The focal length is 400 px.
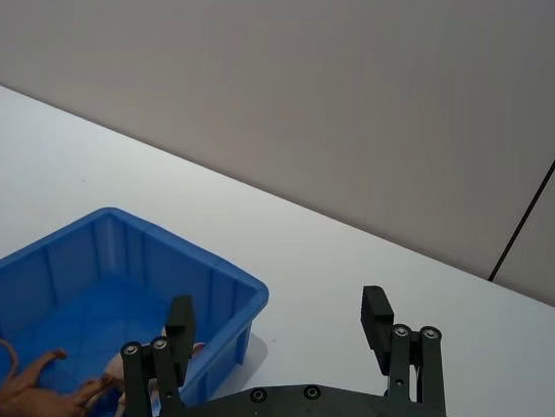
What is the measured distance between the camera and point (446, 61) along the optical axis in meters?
0.393

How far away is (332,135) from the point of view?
1.587 feet

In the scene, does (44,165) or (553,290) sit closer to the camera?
(553,290)

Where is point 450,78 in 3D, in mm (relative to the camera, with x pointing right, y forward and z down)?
(171, 398, -129)

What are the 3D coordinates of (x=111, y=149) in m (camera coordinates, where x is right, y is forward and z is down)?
(-0.252, 0.601, -0.089)

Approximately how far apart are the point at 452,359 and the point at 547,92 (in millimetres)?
255

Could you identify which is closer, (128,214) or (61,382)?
(61,382)

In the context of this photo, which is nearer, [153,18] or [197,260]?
[197,260]

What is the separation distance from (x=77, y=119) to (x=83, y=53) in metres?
0.111

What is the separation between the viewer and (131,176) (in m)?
0.543

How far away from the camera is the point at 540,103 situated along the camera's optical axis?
0.372m

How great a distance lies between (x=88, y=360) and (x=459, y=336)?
0.325 metres

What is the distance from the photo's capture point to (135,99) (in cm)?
61.3

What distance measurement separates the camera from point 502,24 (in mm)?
361

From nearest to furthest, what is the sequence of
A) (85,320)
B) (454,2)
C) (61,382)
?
(61,382) → (85,320) → (454,2)

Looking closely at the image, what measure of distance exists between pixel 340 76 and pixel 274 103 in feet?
0.303

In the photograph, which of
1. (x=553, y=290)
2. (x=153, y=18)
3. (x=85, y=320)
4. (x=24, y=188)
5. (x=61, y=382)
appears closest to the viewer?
(x=61, y=382)

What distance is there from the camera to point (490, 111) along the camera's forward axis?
0.394 m

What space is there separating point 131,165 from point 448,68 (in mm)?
424

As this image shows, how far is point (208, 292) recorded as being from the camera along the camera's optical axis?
325mm

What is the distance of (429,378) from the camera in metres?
0.130

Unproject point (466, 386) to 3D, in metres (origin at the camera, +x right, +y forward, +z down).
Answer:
(0.156, 0.337, 0.147)

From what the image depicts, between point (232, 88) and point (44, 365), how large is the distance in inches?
14.91
